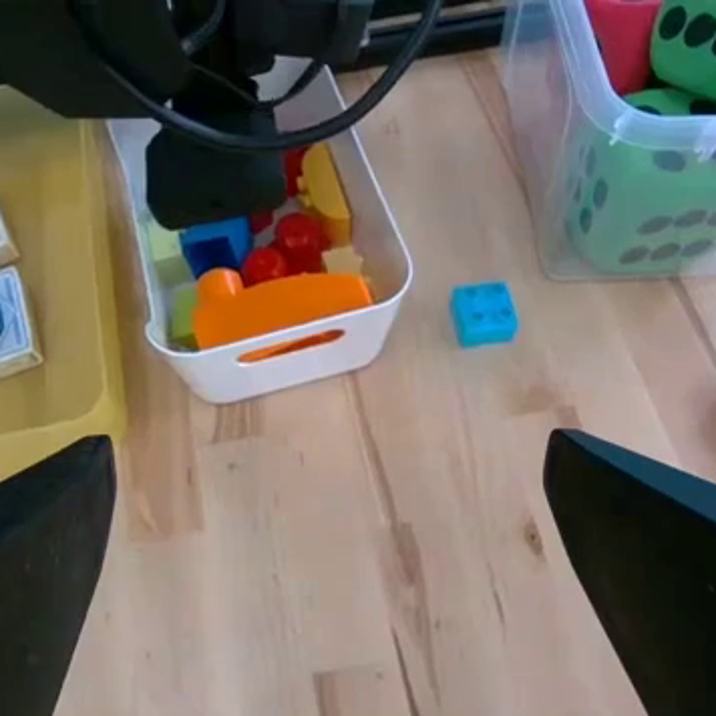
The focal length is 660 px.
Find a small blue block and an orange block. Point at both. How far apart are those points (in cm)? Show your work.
Small blue block: at (485, 320), depth ~ 38.2 cm
Orange block: at (240, 312), depth ~ 34.6 cm
Gap across the image ~ 14.1 cm
Depth gap = 38.2 - 34.6 = 3.6 cm
Straight-line distance = sqrt(gap across the image**2 + depth gap**2) = sqrt(14.1**2 + 3.6**2) = 14.6 cm
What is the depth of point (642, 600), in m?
0.084
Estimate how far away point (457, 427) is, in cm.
37.5
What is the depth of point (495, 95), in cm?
49.2
